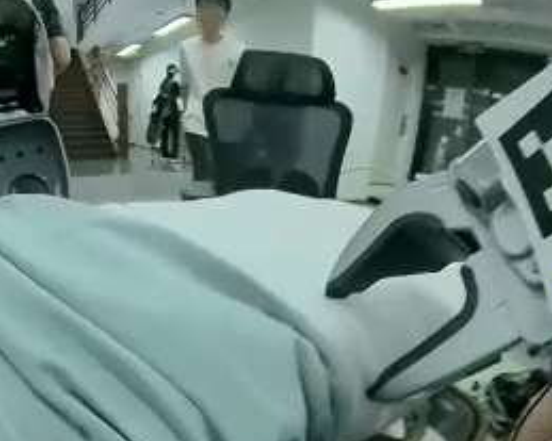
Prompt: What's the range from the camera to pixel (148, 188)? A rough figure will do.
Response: 3.8 m

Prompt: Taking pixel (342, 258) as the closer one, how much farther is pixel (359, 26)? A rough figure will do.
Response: 3.8 m

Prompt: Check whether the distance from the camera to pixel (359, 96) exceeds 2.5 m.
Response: Yes

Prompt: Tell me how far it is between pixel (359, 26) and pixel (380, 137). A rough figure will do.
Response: 1.5 m

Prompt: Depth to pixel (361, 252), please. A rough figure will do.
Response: 0.2 m

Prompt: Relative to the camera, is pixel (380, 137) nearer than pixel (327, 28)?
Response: No

